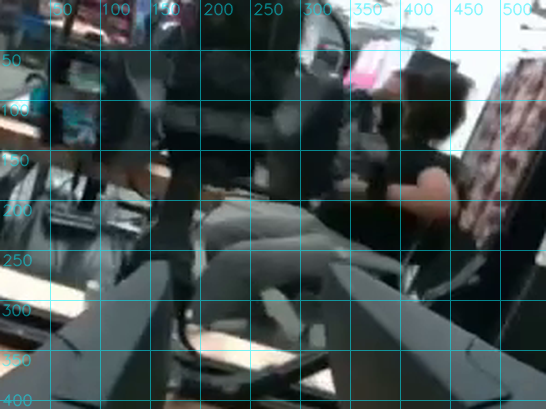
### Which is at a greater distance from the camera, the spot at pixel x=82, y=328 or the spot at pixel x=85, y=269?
The spot at pixel x=85, y=269.

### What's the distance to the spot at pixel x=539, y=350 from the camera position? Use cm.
About 268.6 cm.

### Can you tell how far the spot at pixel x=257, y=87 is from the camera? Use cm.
About 31.1 cm.

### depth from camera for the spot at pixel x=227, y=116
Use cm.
About 29.9 cm.

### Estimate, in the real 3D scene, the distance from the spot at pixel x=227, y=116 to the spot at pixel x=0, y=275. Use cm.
About 59.5 cm.

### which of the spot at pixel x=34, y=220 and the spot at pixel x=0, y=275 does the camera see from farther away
The spot at pixel x=34, y=220.

